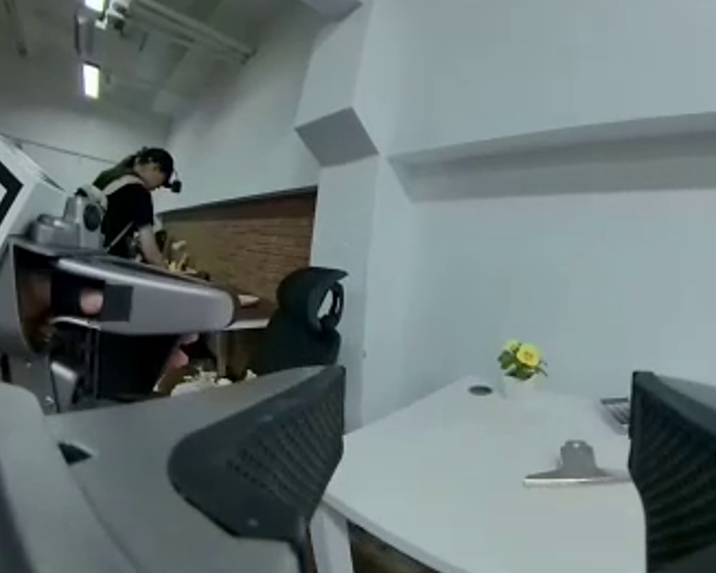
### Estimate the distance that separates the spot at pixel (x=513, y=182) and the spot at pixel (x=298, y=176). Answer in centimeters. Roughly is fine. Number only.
118

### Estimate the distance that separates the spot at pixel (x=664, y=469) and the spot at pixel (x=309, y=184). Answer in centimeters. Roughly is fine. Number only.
174

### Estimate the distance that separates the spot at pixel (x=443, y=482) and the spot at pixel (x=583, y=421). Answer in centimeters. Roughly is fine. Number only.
36

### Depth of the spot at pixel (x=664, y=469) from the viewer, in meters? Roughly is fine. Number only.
0.05

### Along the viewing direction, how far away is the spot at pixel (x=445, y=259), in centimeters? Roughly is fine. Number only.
118

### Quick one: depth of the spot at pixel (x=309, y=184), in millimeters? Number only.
1675

